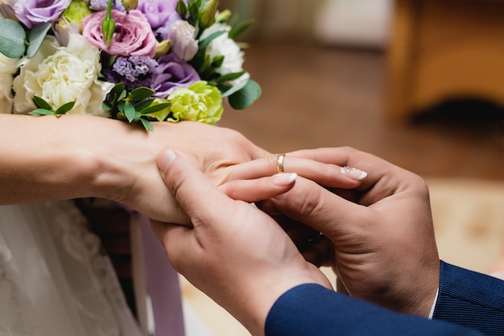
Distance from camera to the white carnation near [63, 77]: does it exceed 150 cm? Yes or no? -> No.
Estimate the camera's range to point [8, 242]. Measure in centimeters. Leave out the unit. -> 69
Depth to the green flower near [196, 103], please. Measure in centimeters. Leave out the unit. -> 70
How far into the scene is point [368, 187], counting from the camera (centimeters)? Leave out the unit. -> 69
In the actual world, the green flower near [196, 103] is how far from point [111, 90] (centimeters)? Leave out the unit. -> 7
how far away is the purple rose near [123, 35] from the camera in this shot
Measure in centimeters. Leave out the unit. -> 68
